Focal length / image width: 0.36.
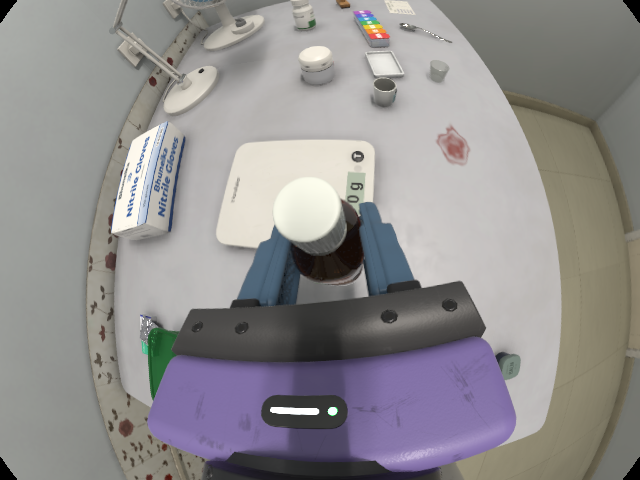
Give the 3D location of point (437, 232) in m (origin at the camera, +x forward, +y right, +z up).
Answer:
(0.285, 0.157, 0.010)

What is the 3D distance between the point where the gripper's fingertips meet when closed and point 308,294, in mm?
165

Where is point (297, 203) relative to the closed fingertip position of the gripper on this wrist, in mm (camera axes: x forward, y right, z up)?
(-73, -14, 4)

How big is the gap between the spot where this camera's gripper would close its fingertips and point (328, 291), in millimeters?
159

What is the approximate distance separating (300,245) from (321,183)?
2.3 cm

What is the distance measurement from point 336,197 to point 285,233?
0.021 meters

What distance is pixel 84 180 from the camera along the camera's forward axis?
29.3cm

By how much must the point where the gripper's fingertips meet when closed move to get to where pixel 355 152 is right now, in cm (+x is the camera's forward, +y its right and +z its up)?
(15.2, 4.4, 11.3)

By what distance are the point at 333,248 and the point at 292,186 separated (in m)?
0.036

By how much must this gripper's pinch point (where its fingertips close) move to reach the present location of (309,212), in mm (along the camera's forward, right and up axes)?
(-74, -9, 1)

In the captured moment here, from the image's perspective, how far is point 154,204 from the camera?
0.317 m

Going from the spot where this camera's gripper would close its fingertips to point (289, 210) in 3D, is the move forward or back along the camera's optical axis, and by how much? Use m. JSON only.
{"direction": "back", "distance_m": 0.073}

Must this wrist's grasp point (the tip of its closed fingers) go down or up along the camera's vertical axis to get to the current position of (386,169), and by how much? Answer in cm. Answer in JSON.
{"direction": "up", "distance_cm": 9.3}

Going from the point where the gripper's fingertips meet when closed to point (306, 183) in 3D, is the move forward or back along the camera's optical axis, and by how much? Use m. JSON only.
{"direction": "back", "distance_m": 0.072}

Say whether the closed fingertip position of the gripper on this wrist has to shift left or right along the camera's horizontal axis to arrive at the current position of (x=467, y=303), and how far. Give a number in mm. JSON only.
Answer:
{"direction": "right", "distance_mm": 36}

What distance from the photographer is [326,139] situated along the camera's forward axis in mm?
341

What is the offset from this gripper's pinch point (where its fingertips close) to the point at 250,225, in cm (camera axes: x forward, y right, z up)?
(15.8, -10.2, 1.1)

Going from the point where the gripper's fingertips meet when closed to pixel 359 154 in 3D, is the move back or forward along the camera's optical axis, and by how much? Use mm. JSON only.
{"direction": "forward", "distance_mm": 151}

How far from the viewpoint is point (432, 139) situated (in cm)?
31.3

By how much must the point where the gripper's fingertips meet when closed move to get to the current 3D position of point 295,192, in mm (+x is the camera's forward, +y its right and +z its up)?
(-72, -14, 8)
